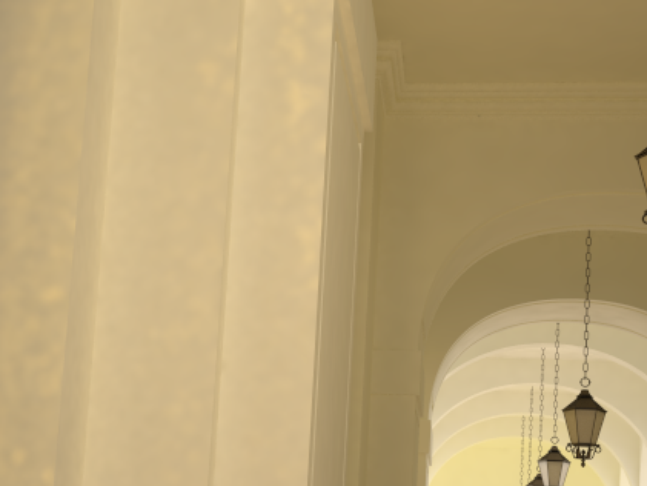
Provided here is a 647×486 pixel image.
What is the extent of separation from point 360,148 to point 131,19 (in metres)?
1.55

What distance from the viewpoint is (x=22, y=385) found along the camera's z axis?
13.0 feet

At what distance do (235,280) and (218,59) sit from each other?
73cm

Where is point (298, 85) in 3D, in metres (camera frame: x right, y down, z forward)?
(-0.09, -0.51, 4.55)

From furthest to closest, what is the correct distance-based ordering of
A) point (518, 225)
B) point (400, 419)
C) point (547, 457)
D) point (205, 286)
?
point (547, 457) → point (518, 225) → point (400, 419) → point (205, 286)

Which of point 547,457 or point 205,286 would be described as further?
point 547,457

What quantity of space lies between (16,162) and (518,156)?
9608mm

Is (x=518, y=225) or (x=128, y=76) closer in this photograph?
(x=128, y=76)

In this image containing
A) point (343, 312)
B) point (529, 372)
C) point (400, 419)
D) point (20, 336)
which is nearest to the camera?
point (20, 336)

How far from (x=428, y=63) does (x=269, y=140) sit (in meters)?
8.61

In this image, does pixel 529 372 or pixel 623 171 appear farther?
pixel 529 372

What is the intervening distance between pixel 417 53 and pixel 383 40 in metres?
0.40

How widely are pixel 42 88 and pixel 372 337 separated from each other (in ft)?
29.1

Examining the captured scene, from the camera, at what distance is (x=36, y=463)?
388 cm

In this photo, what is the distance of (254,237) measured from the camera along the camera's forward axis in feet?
14.5

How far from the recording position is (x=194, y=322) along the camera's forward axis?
4262mm

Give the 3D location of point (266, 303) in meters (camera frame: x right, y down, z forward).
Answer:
(-0.18, 0.20, 4.36)

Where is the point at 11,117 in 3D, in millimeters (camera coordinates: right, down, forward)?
(-968, -386, 4184)

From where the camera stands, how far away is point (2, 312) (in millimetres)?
4016

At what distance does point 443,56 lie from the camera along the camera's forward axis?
502 inches

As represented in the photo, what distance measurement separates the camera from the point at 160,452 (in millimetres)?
4156

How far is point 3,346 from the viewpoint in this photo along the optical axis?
13.1 ft

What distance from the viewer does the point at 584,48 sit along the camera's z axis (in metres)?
12.5
